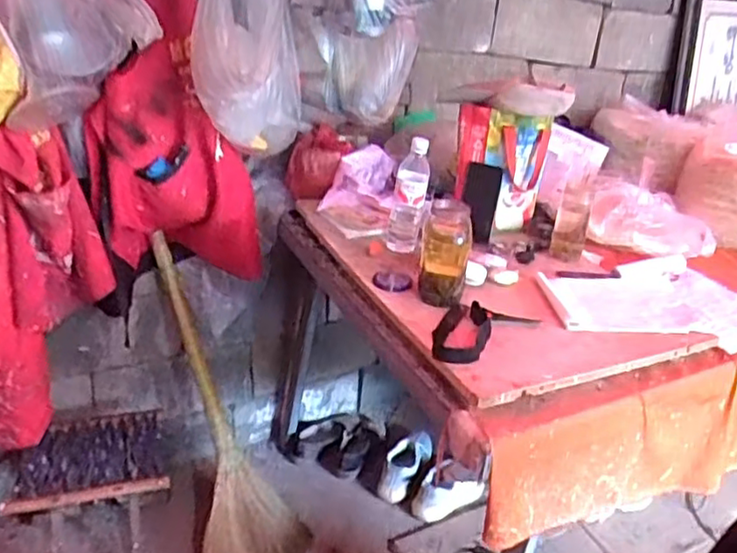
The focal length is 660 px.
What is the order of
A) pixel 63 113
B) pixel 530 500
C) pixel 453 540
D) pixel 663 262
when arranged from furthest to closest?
pixel 453 540, pixel 663 262, pixel 63 113, pixel 530 500

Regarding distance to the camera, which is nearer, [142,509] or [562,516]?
[562,516]

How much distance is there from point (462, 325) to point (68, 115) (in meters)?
0.821

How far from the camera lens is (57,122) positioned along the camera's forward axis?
1.296m

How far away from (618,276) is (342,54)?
73.1 cm

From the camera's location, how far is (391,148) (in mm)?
1625

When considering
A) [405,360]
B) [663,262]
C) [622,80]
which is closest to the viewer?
[405,360]

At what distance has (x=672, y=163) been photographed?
197.5 cm

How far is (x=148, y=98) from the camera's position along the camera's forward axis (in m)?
1.288

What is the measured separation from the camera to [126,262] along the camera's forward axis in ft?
5.019

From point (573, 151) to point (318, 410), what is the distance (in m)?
1.130

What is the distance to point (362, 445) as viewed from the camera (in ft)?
6.799

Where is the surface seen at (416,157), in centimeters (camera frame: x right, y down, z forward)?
(9.6, -23.5, 129.6)

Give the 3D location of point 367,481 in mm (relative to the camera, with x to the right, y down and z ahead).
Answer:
(2, 605, 1993)

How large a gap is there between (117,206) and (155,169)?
0.125 meters

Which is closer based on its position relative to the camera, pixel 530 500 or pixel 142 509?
pixel 530 500

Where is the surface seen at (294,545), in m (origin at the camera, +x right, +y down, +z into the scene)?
(-0.190, 0.707, 1.804)

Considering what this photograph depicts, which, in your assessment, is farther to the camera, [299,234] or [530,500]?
[299,234]

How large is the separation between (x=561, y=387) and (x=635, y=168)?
1318 mm

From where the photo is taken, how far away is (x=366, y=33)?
4.073ft

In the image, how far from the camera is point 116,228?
1.446 metres

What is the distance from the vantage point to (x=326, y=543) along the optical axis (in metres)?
1.774

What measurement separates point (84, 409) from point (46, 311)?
1.414 ft
